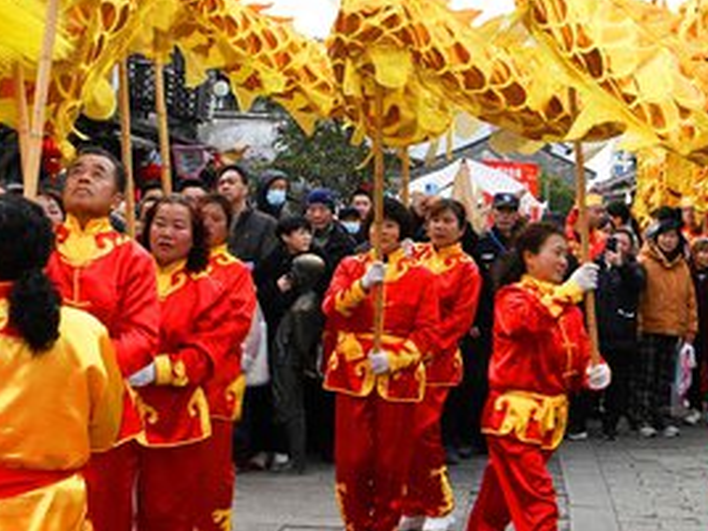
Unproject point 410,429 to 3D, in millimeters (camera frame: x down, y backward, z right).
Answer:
(756, -7590, 265)

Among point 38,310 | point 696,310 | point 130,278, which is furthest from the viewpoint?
point 696,310

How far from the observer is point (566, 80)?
6617 millimetres

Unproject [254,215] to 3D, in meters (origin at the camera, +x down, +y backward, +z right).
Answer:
(-0.34, -11.01, -0.66)

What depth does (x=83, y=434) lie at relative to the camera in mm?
4101

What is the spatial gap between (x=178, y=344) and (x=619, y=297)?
733 cm

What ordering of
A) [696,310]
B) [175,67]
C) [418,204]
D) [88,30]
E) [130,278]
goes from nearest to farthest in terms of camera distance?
[130,278]
[88,30]
[418,204]
[696,310]
[175,67]

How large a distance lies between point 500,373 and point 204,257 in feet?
4.01

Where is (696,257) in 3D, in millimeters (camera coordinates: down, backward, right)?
(-67, -13907, 2937)

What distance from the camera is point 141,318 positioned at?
5.26 metres

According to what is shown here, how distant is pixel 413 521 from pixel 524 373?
7.30 ft

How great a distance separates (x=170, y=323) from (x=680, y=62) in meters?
2.24

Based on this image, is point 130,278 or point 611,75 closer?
point 130,278

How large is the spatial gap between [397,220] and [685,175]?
1749mm

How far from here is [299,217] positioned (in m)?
10.7

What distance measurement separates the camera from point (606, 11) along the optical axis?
21.6ft

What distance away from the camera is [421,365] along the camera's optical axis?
754 centimetres

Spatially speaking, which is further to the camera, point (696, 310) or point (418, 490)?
point (696, 310)

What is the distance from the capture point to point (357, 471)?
295 inches

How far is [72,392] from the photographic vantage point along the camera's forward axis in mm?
4065

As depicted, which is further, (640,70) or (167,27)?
(167,27)

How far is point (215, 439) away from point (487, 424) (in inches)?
47.7

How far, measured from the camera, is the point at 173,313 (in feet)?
20.0
